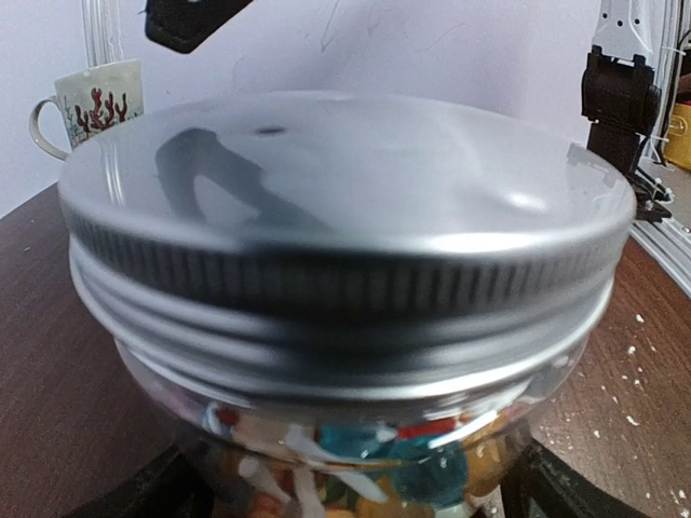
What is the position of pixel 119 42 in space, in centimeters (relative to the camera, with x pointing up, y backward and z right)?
(39.9, -45.9, -41.3)

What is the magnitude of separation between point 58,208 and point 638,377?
20.53 inches

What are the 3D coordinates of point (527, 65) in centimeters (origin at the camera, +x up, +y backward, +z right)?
(33.1, -47.9, 27.9)

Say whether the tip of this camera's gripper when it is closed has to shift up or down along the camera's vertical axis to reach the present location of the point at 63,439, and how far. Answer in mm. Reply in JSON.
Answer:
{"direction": "down", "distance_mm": 18}

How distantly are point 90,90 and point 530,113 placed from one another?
614 millimetres

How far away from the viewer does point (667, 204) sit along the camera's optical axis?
0.32 metres

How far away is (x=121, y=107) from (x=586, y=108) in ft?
1.55

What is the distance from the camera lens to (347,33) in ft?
1.54

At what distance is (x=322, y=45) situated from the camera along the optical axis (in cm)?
48.2

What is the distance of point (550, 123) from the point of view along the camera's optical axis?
53.0 cm

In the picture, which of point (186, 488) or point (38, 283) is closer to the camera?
point (186, 488)

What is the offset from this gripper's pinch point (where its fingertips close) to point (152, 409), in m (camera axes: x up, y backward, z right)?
(-0.004, -0.032, -0.084)

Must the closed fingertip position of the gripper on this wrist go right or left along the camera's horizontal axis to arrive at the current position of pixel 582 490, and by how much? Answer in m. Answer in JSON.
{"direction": "right", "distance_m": 0.048}

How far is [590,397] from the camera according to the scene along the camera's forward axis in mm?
127

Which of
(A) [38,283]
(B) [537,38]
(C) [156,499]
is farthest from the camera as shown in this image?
(B) [537,38]

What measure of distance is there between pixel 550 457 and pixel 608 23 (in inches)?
15.60

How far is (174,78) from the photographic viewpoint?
50.3cm

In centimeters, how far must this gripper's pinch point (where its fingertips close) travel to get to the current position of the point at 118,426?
10.0

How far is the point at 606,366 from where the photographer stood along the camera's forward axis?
14.0cm

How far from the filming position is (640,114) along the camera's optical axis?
0.26m

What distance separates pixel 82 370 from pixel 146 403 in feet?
0.15

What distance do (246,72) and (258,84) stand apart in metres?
0.03

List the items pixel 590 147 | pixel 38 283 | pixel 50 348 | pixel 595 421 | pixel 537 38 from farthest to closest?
pixel 537 38 > pixel 590 147 > pixel 38 283 > pixel 50 348 > pixel 595 421

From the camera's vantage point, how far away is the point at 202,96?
1.725 feet

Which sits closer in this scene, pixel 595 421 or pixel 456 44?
pixel 595 421

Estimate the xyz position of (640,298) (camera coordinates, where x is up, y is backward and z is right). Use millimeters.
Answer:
(-18, -181, 181)

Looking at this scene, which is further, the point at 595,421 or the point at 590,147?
the point at 590,147
